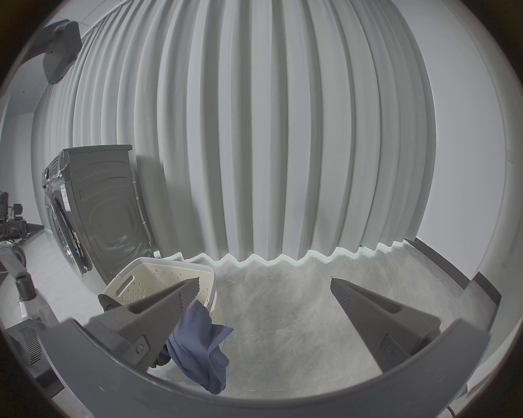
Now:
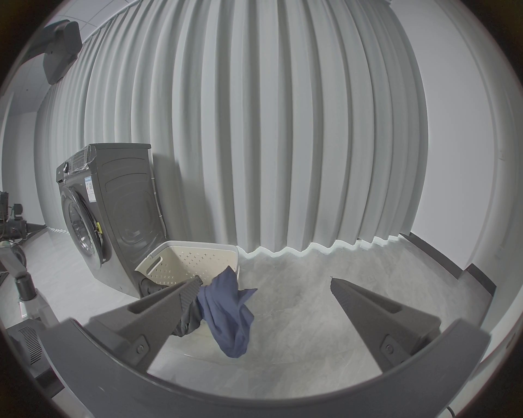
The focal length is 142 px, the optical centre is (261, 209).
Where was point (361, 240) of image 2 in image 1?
[364, 247]
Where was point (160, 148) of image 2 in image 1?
[144, 150]
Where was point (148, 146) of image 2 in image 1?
[129, 148]
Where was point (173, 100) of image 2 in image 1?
[158, 97]
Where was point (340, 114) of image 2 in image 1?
[342, 108]
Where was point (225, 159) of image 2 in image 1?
[212, 160]
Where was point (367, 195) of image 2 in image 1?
[372, 199]
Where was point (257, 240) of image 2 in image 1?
[249, 248]
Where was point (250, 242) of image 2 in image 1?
[242, 251]
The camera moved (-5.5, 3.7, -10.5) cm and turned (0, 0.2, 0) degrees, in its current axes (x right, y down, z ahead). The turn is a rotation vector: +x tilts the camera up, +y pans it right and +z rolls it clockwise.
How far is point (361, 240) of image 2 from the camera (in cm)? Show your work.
Match in image 1: (364, 247)
Lens distortion: too large to triangulate
Estimated depth ≈ 110.7 cm
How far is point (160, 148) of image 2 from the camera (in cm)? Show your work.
Match in image 1: (144, 150)
Lens distortion: too large to triangulate
Estimated depth ≈ 79.6 cm
